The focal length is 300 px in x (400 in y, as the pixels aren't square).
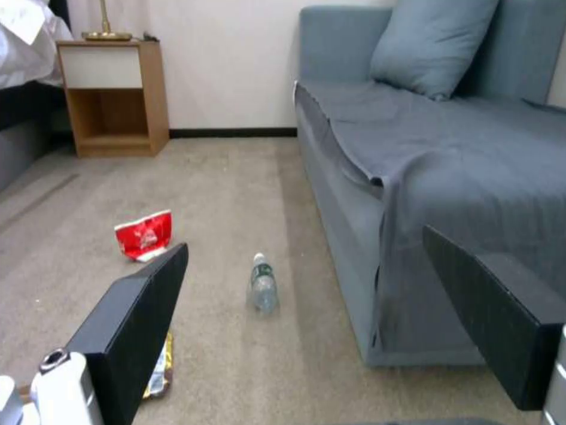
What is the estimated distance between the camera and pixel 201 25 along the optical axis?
1692 mm

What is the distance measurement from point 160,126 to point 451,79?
145.9 centimetres

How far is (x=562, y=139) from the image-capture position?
61.7 centimetres

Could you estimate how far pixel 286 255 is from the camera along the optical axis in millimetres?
873

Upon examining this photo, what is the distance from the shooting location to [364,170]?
500mm

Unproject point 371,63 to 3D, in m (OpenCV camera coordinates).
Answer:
(0.470, -0.596, 1.561)

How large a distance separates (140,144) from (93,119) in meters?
0.348

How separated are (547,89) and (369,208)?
0.944 metres

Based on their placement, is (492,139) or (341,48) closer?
(492,139)

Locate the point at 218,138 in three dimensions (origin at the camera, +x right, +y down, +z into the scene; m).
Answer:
(-0.413, -0.353, 1.867)

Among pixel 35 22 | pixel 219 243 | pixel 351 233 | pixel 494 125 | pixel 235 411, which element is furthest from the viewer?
pixel 35 22

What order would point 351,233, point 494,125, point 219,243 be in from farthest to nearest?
point 219,243 → point 494,125 → point 351,233

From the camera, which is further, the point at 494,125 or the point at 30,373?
the point at 494,125

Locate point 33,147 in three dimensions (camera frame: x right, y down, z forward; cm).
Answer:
(-124.8, -24.4, 145.7)

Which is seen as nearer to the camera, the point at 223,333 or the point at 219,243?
the point at 223,333

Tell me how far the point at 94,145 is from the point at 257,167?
0.881 meters

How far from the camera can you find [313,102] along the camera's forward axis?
1.001 meters

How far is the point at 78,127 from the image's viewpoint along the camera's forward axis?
1.518m

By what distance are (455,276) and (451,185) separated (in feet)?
1.156

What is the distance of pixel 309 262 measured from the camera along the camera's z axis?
33.36 inches

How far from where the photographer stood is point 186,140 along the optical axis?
1.812 m

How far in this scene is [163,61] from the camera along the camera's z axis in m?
1.733

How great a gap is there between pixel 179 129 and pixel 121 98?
1.154ft
